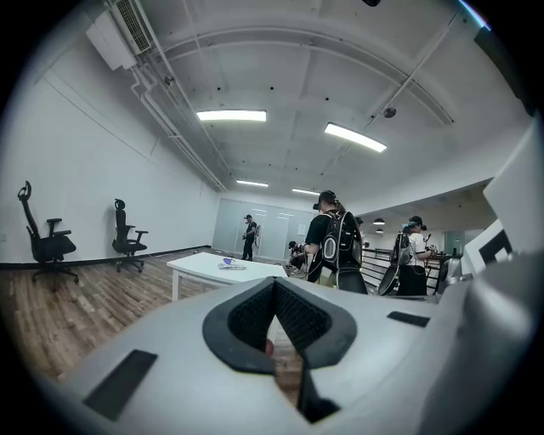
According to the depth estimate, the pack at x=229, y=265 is 0.93 m from the camera.
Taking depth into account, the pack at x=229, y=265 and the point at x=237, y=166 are 4.66 m apart.
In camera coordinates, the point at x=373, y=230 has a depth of 5.42 m.
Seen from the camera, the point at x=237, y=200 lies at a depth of 5.63 m.
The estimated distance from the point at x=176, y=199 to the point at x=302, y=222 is 4.76 m.
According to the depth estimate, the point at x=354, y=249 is 0.91 m from the camera.
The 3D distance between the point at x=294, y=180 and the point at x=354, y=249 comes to 5.00 m.
